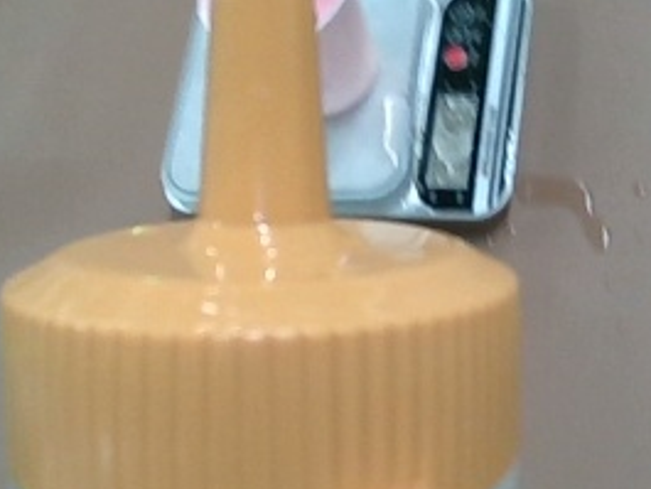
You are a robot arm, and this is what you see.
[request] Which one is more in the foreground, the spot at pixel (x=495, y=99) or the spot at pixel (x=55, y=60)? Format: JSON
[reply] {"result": "spot at pixel (x=495, y=99)"}
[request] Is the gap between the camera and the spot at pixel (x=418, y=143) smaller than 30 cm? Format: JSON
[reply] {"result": false}
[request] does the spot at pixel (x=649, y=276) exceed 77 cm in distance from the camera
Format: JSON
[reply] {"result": false}
